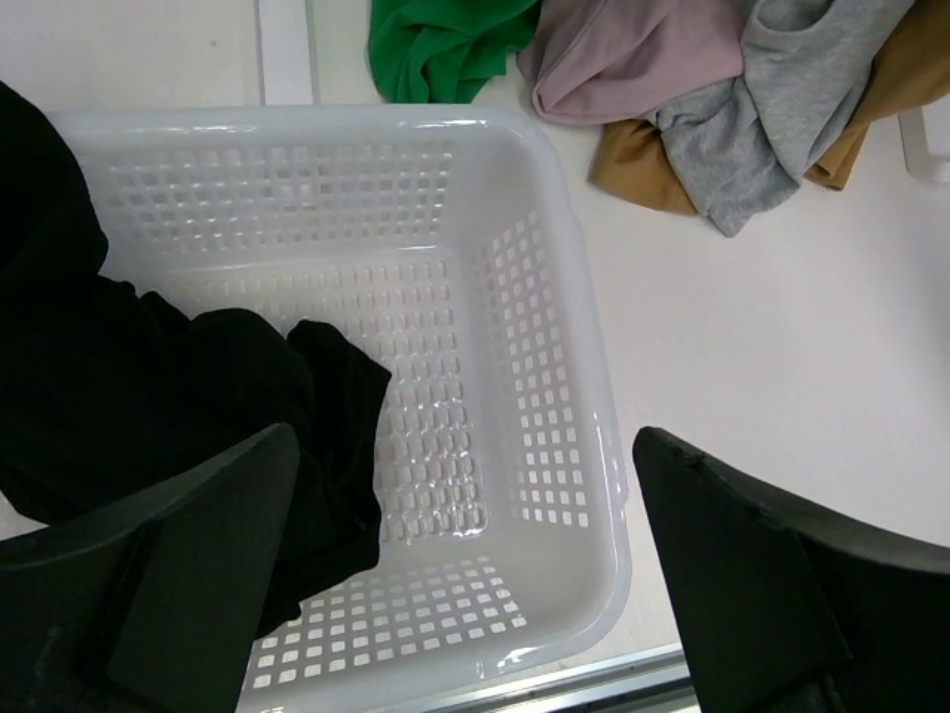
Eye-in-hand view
[INFO] hand lateral shift for the black garment at x=134, y=386: left: 14.5 cm
[INFO] the white basket at x=579, y=372 offset from gripper (L/R): right: 5.1 cm
[INFO] axial distance tip to the black garment at x=134, y=386: 6.8 cm
